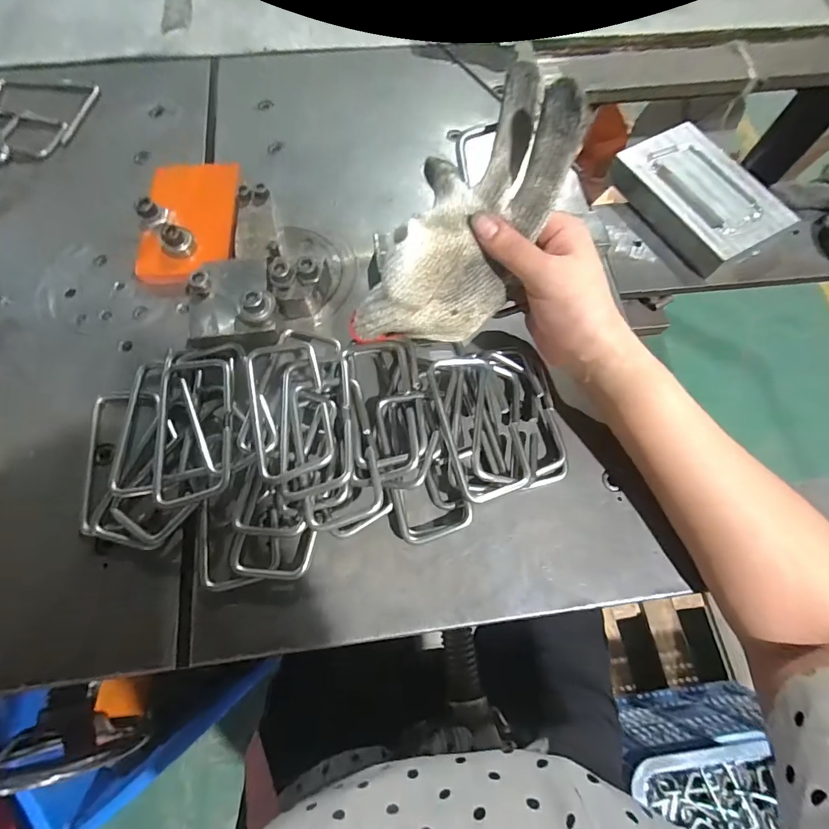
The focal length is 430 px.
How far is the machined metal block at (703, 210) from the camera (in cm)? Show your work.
Edge pixels: (636, 144), (755, 253)
Real size ≈ 14.9 cm
Size in the image = sqrt((755 - 636)^2 + (253 - 144)^2) = 161 px
Depth = focal length * real size / size in the image = 430 * 14.9 / 161 = 39.8 cm
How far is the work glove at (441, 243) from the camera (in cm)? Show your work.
Edge pixels: (535, 64), (407, 337)
Real size ≈ 18.9 cm
Size in the image = sqrt((535 - 407)^2 + (337 - 64)^2) = 302 px
Depth = focal length * real size / size in the image = 430 * 18.9 / 302 = 26.9 cm
